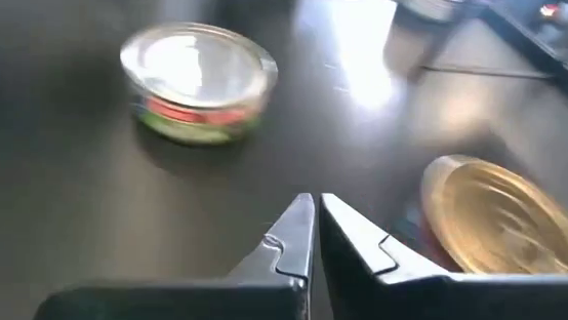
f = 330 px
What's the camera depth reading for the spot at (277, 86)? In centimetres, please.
about 26.3 cm
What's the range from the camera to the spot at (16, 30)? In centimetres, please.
about 23.8 cm
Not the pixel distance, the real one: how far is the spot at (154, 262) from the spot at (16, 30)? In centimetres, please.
about 20.8 cm
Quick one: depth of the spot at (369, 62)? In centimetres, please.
about 32.4 cm
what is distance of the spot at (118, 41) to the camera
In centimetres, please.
about 25.5 cm
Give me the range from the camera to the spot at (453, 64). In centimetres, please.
about 36.6 cm
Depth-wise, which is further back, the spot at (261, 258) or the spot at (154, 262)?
the spot at (154, 262)
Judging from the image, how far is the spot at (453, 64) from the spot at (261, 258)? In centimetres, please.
about 38.1 cm
